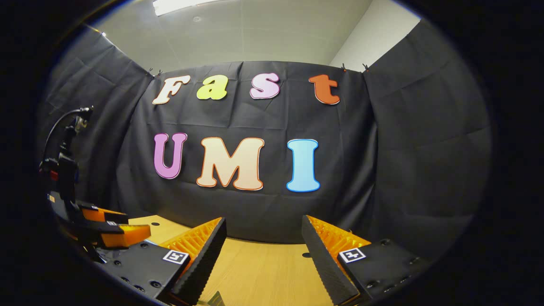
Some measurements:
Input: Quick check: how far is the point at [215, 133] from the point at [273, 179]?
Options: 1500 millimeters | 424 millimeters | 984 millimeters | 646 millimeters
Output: 424 millimeters
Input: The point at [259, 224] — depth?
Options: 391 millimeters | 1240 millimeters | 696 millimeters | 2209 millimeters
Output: 696 millimeters
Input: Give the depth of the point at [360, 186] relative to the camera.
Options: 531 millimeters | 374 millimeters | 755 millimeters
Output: 755 millimeters
